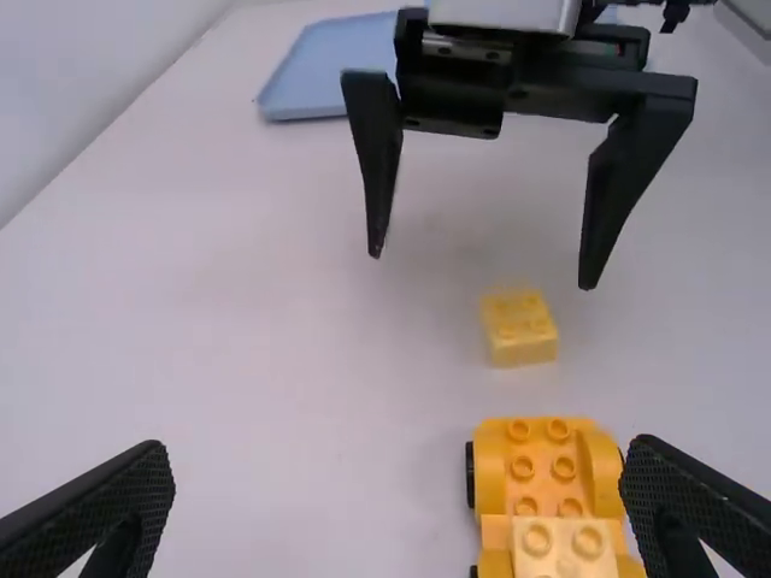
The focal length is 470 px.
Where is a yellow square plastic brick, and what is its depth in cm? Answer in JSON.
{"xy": [521, 332], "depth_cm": 23.7}
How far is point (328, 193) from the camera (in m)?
0.375
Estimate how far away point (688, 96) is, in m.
0.175
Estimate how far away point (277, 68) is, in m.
0.534
